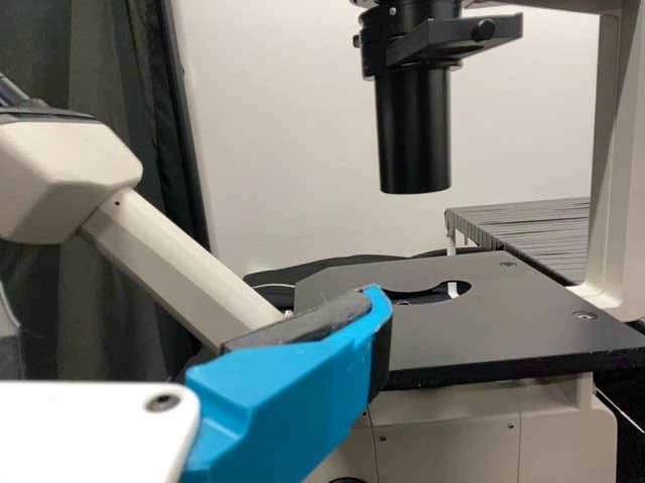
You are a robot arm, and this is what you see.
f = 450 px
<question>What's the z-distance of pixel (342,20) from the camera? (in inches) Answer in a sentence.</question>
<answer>Pixel (342,20) is at a depth of 39.0in.</answer>
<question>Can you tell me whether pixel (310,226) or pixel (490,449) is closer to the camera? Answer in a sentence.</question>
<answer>For pixel (310,226) versus pixel (490,449), closer to the camera is pixel (490,449).</answer>
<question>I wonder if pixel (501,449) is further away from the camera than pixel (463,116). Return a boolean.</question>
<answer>False</answer>
